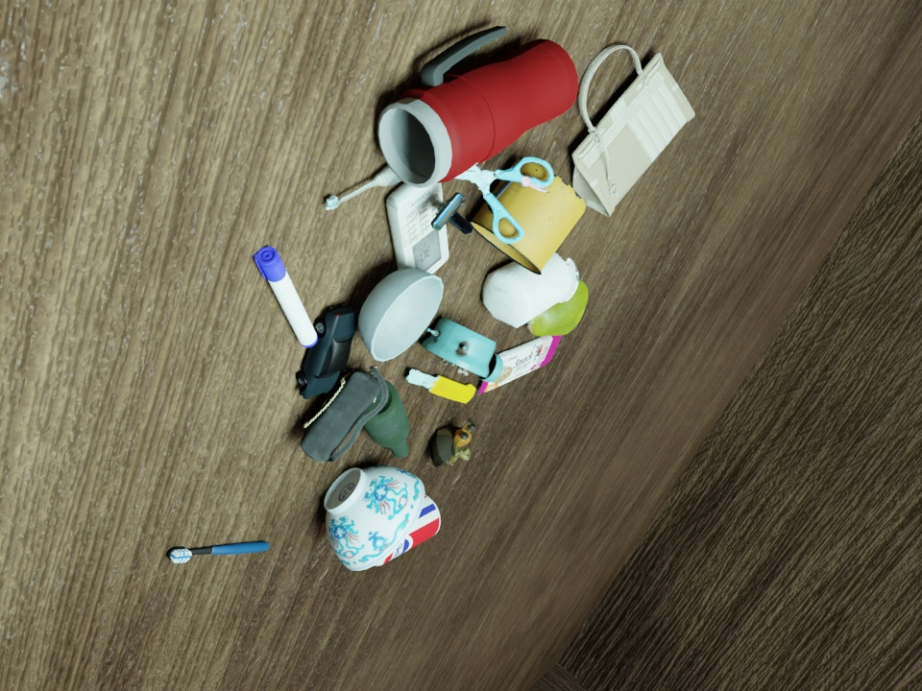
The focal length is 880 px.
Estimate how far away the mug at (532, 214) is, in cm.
97.4
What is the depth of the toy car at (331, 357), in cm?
90.9
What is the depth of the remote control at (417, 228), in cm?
90.5
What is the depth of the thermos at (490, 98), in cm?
80.5
